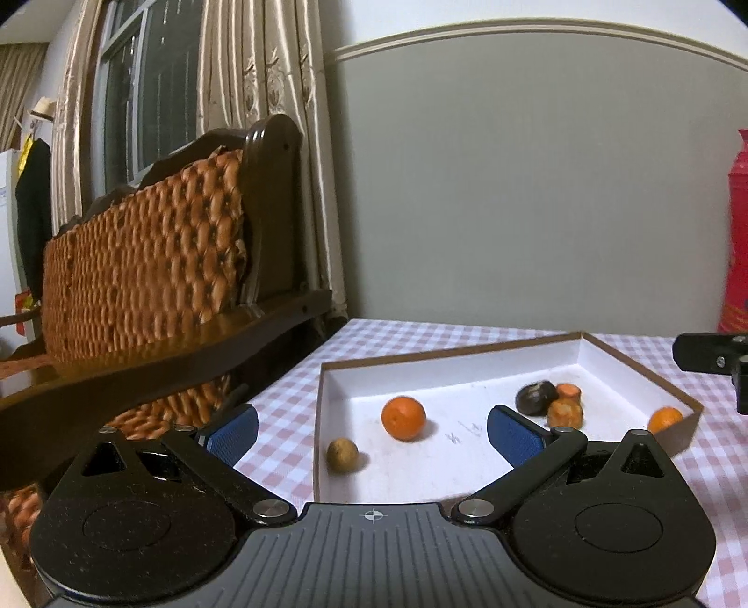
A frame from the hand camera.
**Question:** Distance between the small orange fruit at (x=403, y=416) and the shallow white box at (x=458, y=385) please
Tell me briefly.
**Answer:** Approximately 4.8 inches.

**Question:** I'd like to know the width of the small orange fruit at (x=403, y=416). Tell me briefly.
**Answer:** About 1.5 inches.

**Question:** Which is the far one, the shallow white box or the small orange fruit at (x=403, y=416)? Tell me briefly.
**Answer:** The shallow white box.

